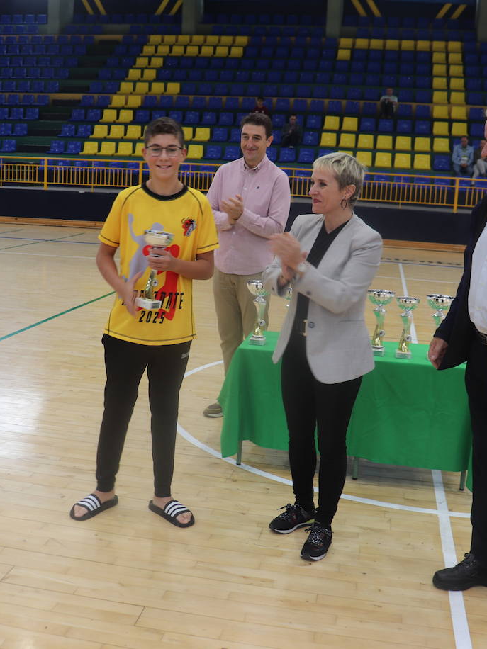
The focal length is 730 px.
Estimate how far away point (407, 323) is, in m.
3.688
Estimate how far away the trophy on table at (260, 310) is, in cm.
386.9
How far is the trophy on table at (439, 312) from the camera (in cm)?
365.4
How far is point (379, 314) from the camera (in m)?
3.729
